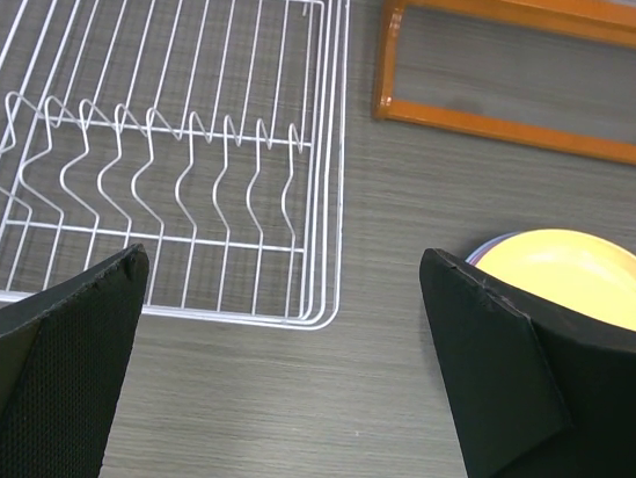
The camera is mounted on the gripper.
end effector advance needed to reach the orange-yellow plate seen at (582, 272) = 145 mm
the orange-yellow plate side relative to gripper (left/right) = Right
